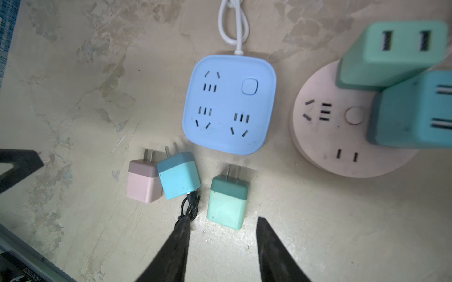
**Question:** To extend this photo's scene beyond the gripper, continuing away from the blue adapter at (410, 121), should I add canvas on the right or left edge?
**Answer:** left

**Question:** Would nudging the camera rightward bring the teal plug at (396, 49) closer to the middle of the view?
**Answer:** yes

**Question:** Suppose the image is a map with north at the bottom. Is the teal plug north of the blue adapter?
**Answer:** no

